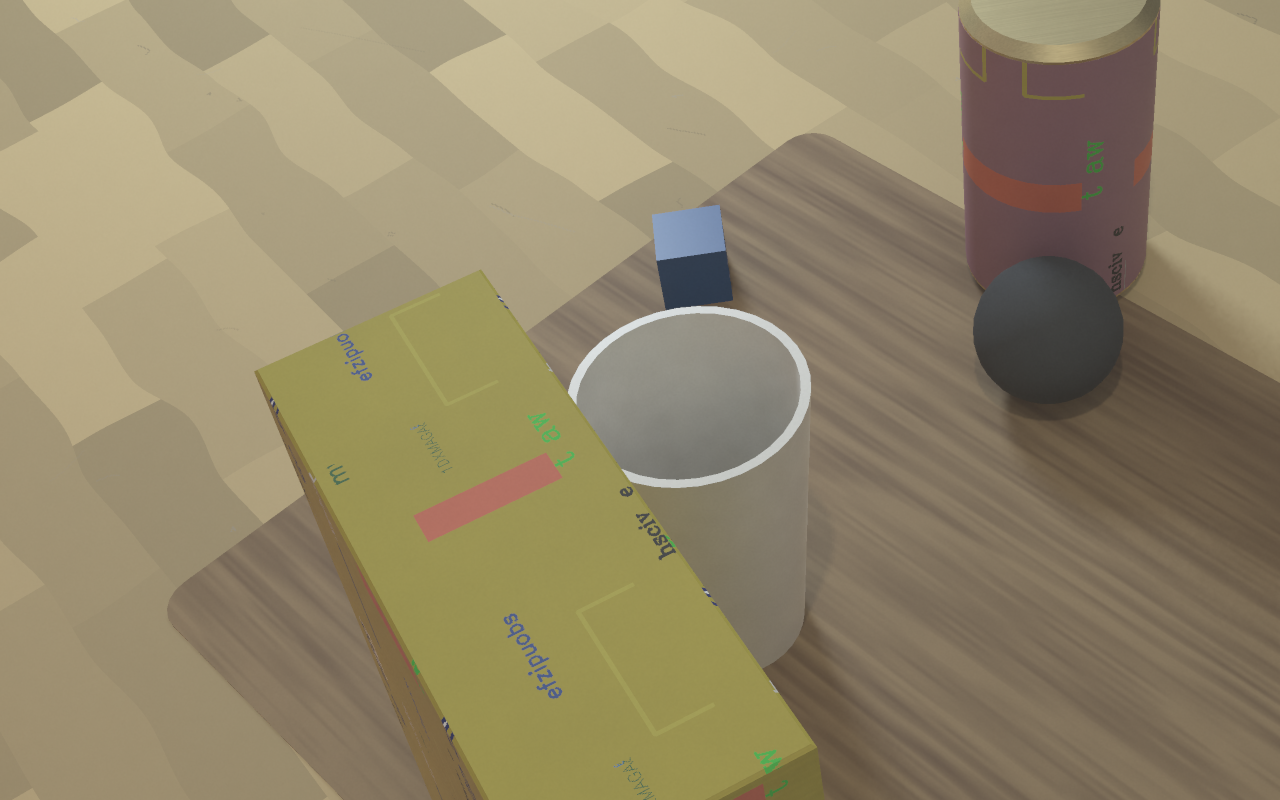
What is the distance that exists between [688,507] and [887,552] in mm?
125

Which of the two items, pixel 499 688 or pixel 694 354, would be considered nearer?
pixel 499 688

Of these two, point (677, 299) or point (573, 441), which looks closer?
point (573, 441)

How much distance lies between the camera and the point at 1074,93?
25.29 inches

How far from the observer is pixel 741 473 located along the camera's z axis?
0.55 m

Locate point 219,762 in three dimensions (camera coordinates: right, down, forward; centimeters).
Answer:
(-13.7, 11.8, 63.9)

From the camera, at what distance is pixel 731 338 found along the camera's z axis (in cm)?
59.7

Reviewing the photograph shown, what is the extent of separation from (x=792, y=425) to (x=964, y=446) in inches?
5.70

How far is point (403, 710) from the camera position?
0.49 meters

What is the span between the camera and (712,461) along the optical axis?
2.082 feet

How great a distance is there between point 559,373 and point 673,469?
116 millimetres

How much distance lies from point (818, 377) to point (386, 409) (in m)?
0.31

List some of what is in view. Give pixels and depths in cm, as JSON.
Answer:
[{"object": "ball", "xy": [1048, 330], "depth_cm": 65.6}, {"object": "can", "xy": [1057, 132], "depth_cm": 65.5}]

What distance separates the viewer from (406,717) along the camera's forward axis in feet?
1.63

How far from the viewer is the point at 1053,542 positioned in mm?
651

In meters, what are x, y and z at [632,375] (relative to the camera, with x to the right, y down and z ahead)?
(-0.002, -0.008, 0.603)

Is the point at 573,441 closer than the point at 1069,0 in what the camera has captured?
Yes

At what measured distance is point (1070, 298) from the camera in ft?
2.16
